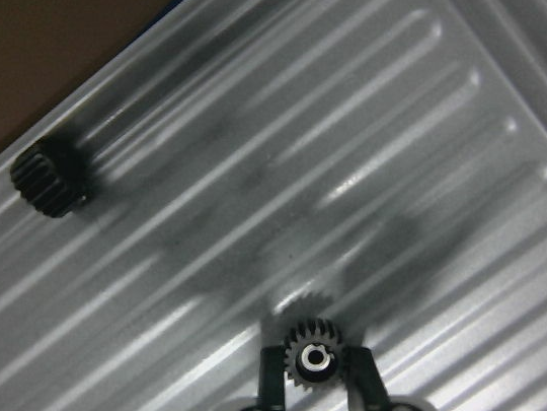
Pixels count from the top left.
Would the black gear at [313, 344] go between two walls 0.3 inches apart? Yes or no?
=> No
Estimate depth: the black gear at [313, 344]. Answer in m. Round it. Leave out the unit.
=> 0.15
